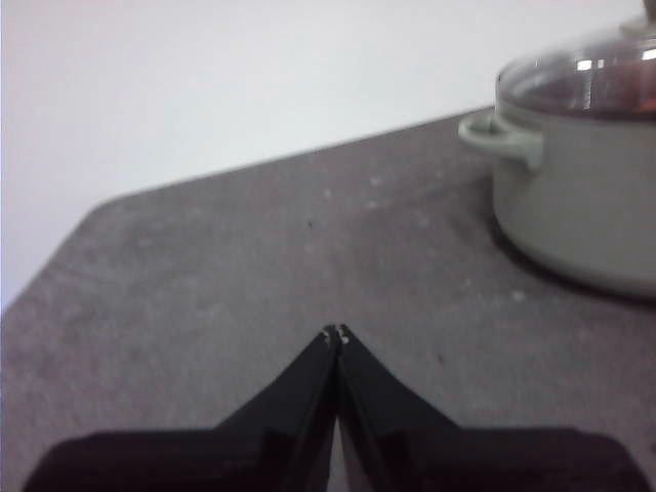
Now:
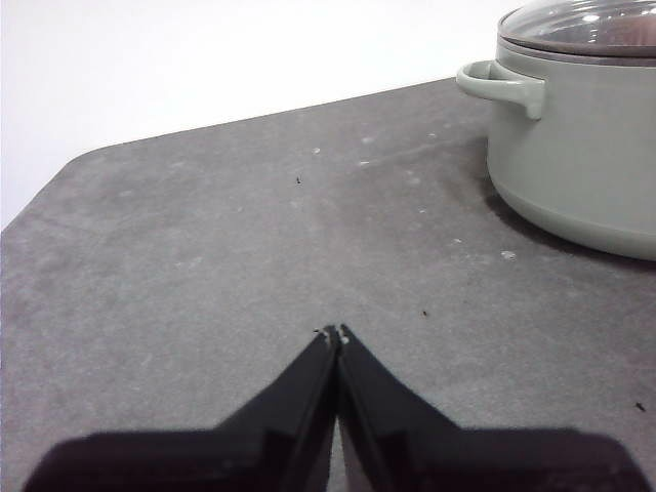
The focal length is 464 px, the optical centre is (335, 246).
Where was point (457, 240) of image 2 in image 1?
[468, 282]
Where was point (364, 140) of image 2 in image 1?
[373, 182]
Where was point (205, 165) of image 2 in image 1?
[220, 211]
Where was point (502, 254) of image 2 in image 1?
[513, 296]
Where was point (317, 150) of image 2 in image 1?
[327, 192]
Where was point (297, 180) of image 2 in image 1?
[309, 224]
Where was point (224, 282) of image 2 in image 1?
[243, 330]
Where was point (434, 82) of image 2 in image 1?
[437, 121]
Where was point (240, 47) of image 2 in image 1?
[250, 97]
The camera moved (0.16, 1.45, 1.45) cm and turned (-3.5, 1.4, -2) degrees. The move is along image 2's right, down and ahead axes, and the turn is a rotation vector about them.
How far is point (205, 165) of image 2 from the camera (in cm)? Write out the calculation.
In image 1: (220, 211)
Lens distortion: small
Corrected for the turn = (220, 211) rotated by (3.5, -1.4, 2) degrees = (209, 178)
Disparity in y = 178 − 165 = 13 px
Pixels from centre = 178 − 246 = -68 px
Depth = (focal length × move down − pixels from centre × move ahead) / disparity = (464 × 1.45 − (-68) × 1.45) / 13 = (672.8 − (-98.6)) / 13 = 771.4 / 13 = 59.3 cm
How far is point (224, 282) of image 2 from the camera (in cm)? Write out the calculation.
In image 1: (243, 330)
Lens distortion: small
Corrected for the turn = (243, 330) rotated by (3.5, -1.4, 2) degrees = (230, 298)
Disparity in y = 298 − 282 = 16 px
Pixels from centre = 298 − 246 = 52 px
Depth = (focal length × move down − pixels from centre × move ahead) / disparity = (464 × 1.45 − 52 × 1.45) / 16 = (672.8 − 75.4) / 16 = 597.4 / 16 = 37.3 cm
